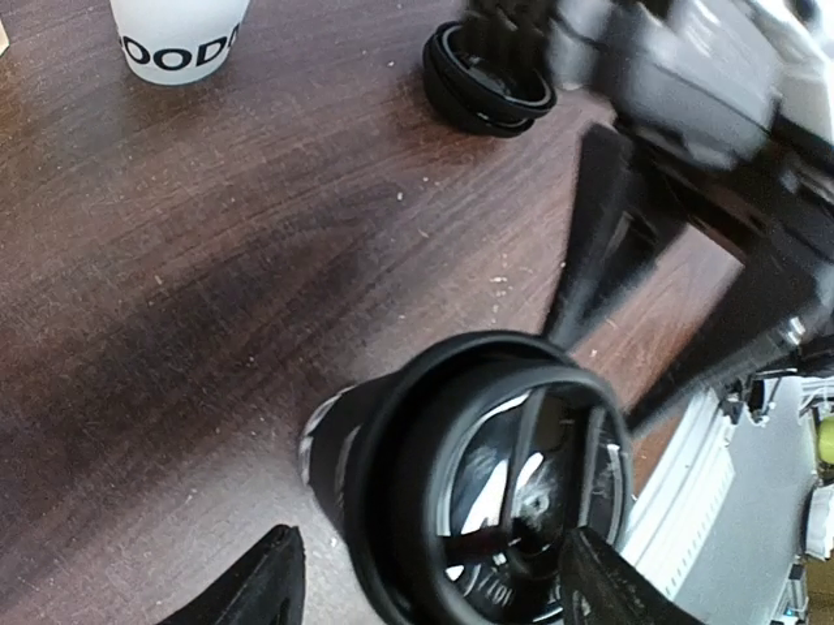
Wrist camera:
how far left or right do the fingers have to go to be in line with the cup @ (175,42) left 11.7 centimeters
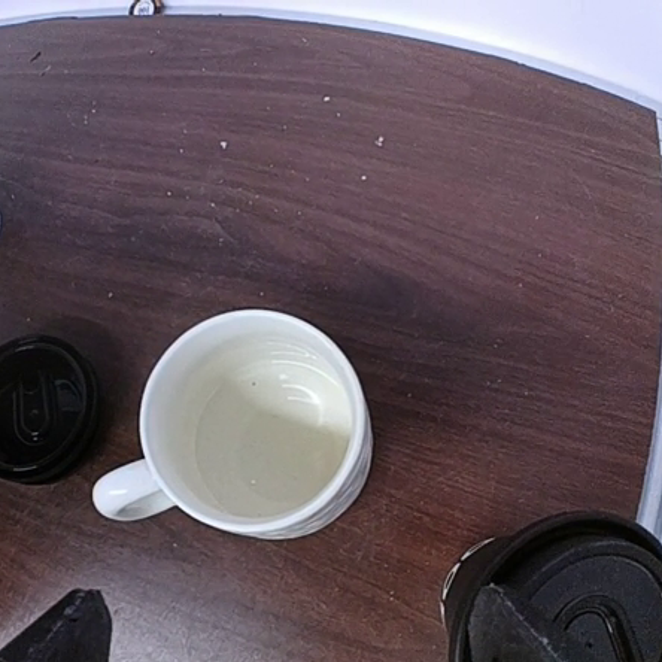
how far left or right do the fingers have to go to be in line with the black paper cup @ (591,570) right 9.5 centimeters
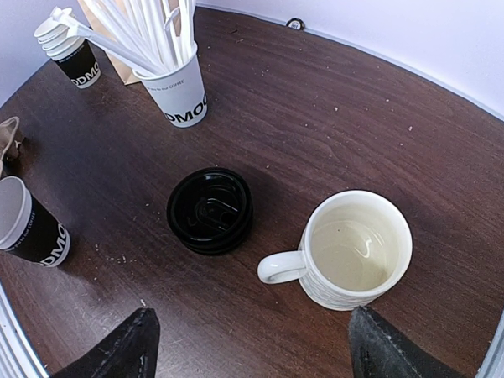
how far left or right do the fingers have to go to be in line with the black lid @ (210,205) left 4.4 centimeters
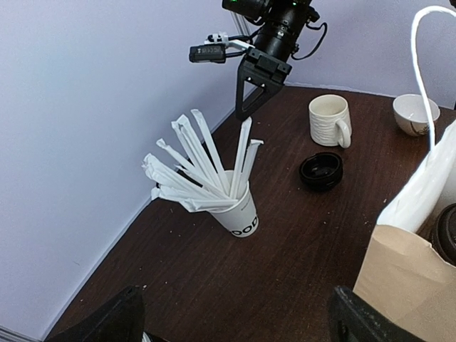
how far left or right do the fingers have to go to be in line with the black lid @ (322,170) right 17.2 centimeters
